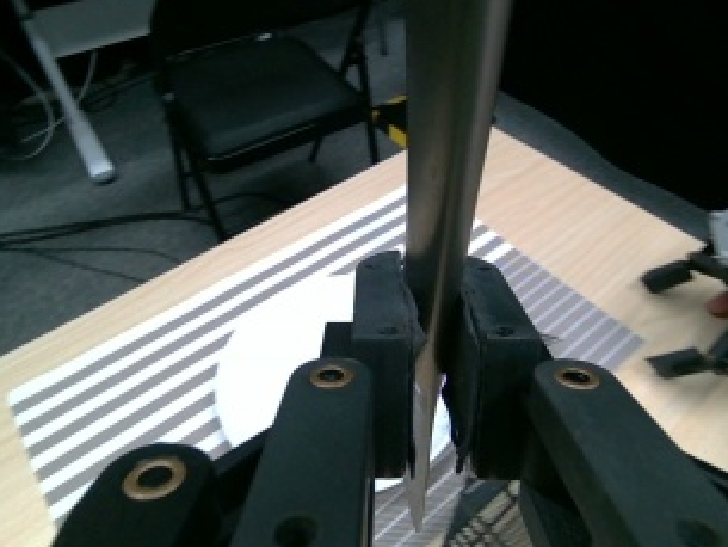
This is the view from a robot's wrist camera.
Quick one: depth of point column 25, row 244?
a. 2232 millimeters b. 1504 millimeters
b. 1504 millimeters
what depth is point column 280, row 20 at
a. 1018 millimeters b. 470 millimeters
a. 1018 millimeters
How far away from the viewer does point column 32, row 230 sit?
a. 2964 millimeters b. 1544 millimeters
b. 1544 millimeters
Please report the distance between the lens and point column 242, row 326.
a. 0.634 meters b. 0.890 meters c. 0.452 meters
c. 0.452 meters
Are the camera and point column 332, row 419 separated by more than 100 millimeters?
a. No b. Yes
a. No
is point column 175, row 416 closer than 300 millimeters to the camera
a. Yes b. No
b. No
